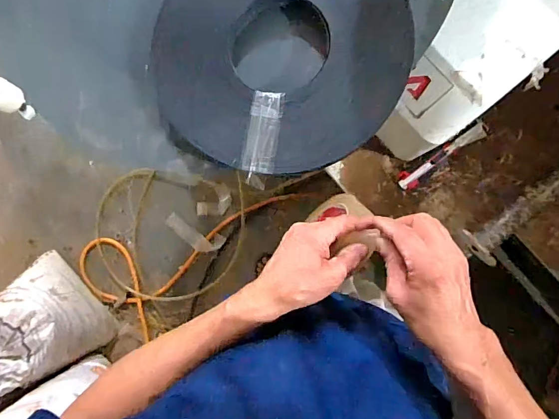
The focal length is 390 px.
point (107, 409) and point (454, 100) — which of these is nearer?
point (107, 409)

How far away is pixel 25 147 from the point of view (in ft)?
5.586

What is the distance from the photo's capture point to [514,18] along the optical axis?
0.534m

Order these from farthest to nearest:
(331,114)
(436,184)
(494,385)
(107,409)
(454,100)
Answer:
(436,184)
(454,100)
(331,114)
(107,409)
(494,385)

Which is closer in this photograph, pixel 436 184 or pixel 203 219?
pixel 436 184

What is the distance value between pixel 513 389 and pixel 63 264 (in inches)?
58.80

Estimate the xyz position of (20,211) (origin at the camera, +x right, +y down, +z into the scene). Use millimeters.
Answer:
(-1132, 6, 1679)

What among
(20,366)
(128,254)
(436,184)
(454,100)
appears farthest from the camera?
(128,254)

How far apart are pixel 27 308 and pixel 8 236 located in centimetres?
52.4

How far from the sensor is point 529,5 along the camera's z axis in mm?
531

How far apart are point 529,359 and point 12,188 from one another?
7.103 ft

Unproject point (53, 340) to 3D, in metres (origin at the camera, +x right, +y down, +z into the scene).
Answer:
(-0.758, 0.435, 1.321)

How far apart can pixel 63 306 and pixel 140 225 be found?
384 millimetres

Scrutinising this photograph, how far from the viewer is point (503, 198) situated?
0.801 metres

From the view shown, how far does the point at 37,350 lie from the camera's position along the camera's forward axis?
4.260 feet

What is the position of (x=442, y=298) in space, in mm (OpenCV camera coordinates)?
(144, 77, 355)

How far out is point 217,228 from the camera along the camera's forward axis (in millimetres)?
1553

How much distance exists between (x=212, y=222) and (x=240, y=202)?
0.146 meters

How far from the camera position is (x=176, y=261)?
1560mm

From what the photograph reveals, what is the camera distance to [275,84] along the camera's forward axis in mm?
509

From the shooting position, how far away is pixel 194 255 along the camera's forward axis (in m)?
1.559

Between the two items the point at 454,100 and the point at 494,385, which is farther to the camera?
the point at 454,100

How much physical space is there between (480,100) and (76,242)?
167.0cm
